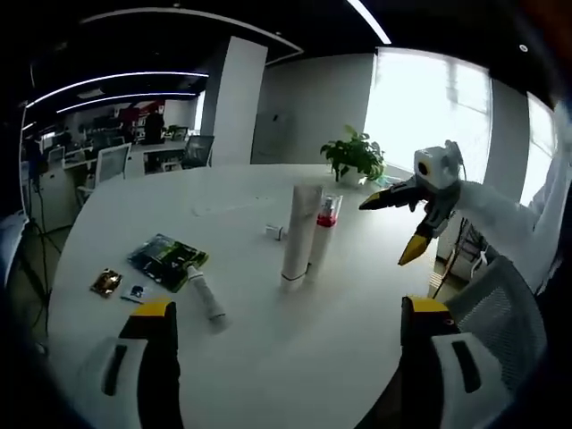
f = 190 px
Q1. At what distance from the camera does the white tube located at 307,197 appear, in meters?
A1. roughly 0.235 m

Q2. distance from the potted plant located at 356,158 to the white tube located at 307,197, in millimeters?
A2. roughly 868 mm

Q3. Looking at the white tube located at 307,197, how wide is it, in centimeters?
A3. roughly 3.5 cm

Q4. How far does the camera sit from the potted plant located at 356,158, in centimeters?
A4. roughly 97.5 cm

